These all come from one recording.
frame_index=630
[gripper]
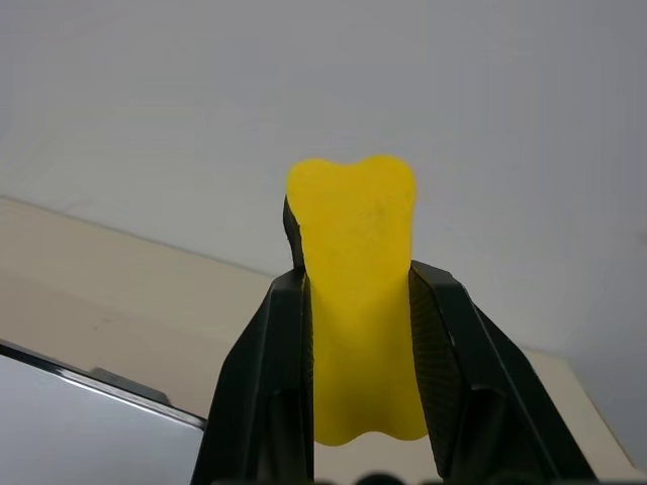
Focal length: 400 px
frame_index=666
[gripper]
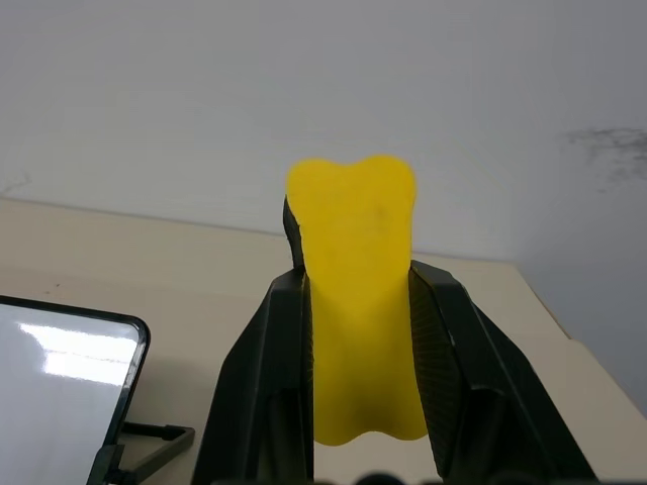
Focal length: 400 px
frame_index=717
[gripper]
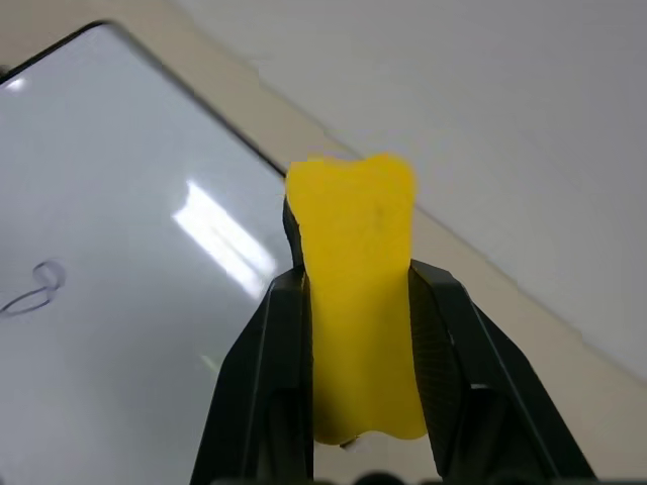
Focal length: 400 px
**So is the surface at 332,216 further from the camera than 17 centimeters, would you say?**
no

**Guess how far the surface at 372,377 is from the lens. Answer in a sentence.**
The surface at 372,377 sits about 9.1 centimeters away.

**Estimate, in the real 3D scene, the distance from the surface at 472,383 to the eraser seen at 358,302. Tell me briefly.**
Just about 3.5 centimeters.

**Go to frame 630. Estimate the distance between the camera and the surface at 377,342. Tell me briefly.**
About 9.3 centimeters from the camera.

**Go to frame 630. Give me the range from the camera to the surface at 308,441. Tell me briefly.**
About 6.7 centimeters from the camera.

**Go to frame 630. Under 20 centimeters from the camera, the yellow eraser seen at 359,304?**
yes

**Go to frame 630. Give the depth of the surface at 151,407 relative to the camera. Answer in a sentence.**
It's roughly 24.0 centimeters from the lens.

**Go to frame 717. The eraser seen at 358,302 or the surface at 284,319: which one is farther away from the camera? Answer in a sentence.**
That's the eraser seen at 358,302.

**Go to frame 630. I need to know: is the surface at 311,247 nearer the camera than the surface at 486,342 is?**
no

